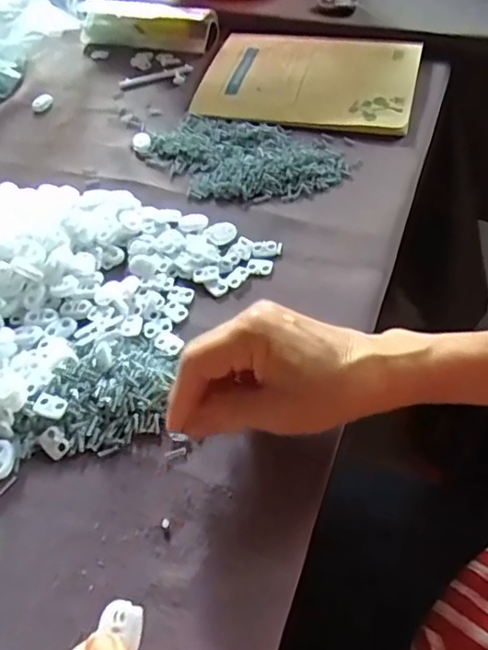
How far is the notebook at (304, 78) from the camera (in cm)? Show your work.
Edge pixels: (204, 74), (415, 90)
Physical size ≈ 20.6 cm
Size in the image = √((415 - 204)² + (90 - 74)²) = 212 px
Focal length ≈ 580 px
Distance = focal length × physical size / size in the image = 580 × 20.6 / 212 = 56.4 cm
